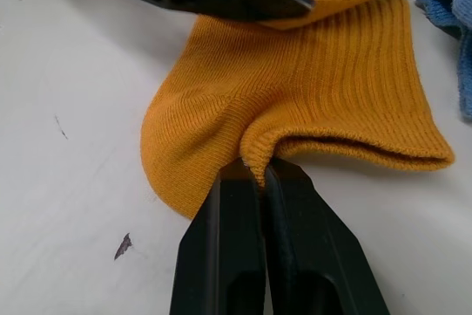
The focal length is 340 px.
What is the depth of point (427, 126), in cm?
10.0
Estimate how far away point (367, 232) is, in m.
0.093
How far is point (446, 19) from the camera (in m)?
0.129
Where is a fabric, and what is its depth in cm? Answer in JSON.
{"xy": [255, 92], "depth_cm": 10.5}
